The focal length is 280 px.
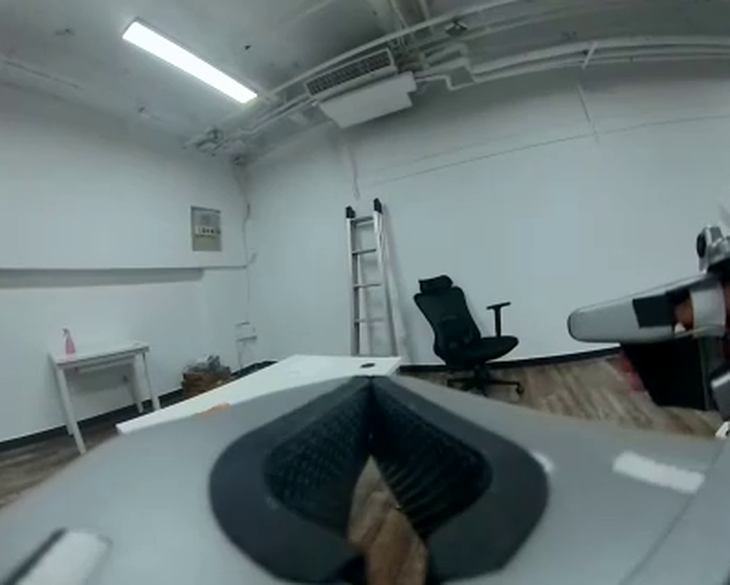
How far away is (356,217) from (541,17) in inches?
96.62

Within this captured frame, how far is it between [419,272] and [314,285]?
3.807 feet

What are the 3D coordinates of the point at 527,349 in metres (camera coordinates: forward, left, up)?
(2.256, -1.426, -0.534)

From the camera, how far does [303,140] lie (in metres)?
2.886

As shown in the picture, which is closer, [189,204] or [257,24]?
[257,24]

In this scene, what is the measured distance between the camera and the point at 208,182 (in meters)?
2.829

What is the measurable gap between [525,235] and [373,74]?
1861mm

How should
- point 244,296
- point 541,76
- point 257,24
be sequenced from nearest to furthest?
point 257,24 → point 541,76 → point 244,296

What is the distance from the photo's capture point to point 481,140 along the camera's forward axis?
2.166m

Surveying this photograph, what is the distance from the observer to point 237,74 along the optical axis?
1844mm

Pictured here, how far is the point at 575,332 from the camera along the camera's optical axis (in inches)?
6.93

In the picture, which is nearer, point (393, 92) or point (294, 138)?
point (393, 92)

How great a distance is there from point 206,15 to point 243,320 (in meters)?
3.145

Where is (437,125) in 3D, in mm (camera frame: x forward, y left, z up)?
(2307, -705, 1591)

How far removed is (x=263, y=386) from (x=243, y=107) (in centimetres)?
242.8

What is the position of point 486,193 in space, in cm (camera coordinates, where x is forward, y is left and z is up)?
(222.3, -108.9, 85.9)

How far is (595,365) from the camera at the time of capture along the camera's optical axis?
75.03 inches

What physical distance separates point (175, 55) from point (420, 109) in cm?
217.5

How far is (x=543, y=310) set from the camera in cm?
216.2

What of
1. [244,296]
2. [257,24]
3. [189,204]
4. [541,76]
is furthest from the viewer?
[244,296]

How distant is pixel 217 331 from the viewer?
2972mm

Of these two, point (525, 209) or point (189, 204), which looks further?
point (189, 204)

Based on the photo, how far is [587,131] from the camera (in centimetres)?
176.6
